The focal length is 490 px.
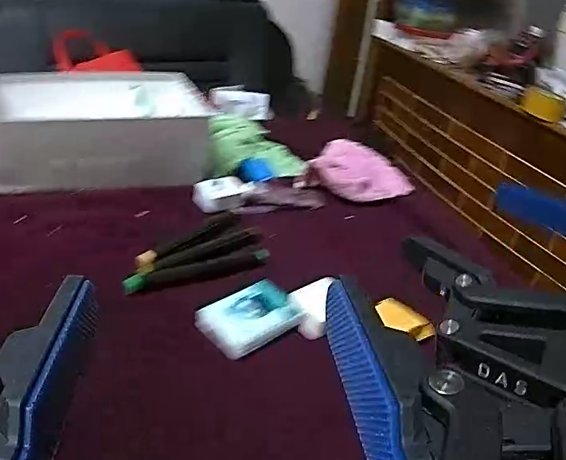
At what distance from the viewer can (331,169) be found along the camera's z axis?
25.30 inches

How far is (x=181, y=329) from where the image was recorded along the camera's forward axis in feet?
1.30

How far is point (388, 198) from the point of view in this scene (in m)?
0.66

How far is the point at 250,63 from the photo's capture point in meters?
1.52

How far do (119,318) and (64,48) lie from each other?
45.85 inches

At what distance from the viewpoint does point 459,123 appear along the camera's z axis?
46.14 inches

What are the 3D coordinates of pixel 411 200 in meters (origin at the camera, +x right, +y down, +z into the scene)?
(0.183, -0.038, 0.675)

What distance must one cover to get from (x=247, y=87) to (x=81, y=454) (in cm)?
139.0

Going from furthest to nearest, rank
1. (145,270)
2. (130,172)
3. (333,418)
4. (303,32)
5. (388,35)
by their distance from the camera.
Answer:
(303,32) > (388,35) > (130,172) > (145,270) > (333,418)

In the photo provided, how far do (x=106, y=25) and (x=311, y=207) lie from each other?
1.08 metres

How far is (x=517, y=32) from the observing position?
116.6 cm

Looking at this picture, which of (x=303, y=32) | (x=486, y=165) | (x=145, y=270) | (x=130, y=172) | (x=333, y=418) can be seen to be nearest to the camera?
(x=333, y=418)

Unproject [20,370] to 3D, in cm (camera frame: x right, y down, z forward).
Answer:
(-4.7, 2.7, 7.8)

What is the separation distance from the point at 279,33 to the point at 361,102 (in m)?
0.38

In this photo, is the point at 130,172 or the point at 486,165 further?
the point at 486,165

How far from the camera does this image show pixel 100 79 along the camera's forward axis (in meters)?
0.63

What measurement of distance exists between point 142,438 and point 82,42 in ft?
4.29

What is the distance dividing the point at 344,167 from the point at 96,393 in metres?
0.44

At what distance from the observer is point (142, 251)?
47.5 cm

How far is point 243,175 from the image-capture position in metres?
0.65

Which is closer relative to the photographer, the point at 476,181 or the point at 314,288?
the point at 314,288

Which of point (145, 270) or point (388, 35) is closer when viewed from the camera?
point (145, 270)

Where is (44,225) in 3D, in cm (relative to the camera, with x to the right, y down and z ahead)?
(-24.7, 0.0, 47.0)
